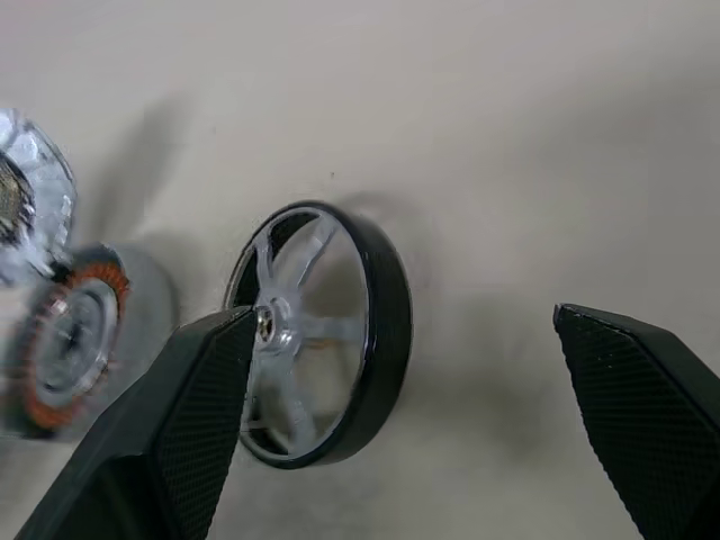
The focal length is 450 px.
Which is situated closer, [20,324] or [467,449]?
[467,449]

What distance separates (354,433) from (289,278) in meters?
0.058

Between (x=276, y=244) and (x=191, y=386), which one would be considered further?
(x=276, y=244)

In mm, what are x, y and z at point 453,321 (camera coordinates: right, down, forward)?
(30, 16, 138)

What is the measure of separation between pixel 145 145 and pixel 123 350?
0.498ft

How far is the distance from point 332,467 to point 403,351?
0.050m

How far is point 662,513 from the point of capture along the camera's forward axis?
0.222ft

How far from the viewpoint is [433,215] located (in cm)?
15.7

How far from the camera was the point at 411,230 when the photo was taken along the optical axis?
0.526 ft

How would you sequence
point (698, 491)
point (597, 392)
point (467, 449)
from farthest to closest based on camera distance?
point (467, 449) → point (597, 392) → point (698, 491)

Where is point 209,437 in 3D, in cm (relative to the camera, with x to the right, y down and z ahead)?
(-2.3, 2.7, 7.1)

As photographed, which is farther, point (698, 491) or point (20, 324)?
point (20, 324)

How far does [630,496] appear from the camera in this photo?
0.247ft

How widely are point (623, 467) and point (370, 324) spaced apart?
6.3cm

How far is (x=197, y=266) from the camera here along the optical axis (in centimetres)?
21.5

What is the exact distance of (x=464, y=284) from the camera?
14.1cm

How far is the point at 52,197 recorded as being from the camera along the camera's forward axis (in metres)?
0.214

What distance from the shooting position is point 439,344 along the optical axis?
5.44 inches

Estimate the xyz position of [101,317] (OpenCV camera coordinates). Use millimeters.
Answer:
(-113, 21, 199)

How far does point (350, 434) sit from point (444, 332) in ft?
0.140

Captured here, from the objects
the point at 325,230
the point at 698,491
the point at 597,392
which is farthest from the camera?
the point at 325,230

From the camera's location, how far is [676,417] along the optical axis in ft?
0.210

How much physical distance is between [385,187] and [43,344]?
180 mm
